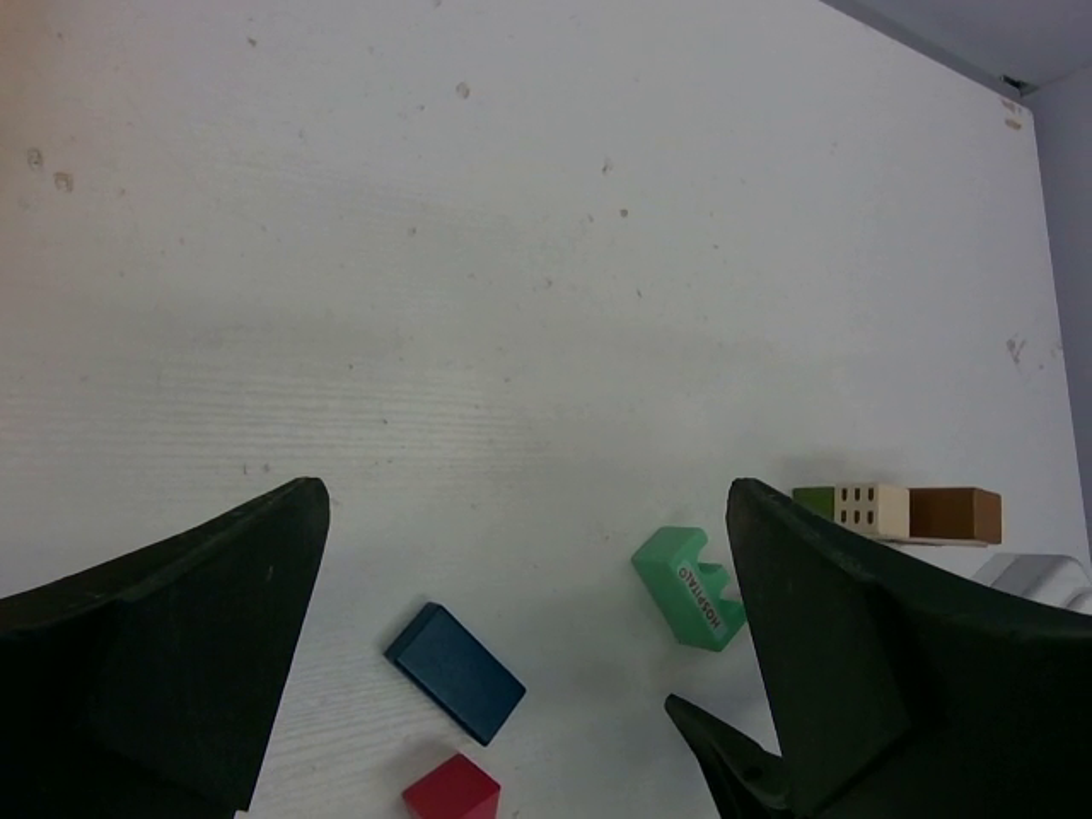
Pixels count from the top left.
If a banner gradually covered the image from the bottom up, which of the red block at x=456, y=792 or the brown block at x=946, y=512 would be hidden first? the red block
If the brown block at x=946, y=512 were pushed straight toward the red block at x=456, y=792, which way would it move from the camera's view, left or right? left
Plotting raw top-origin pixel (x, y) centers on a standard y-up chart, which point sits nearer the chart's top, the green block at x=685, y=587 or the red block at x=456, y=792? the red block
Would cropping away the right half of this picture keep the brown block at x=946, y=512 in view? no
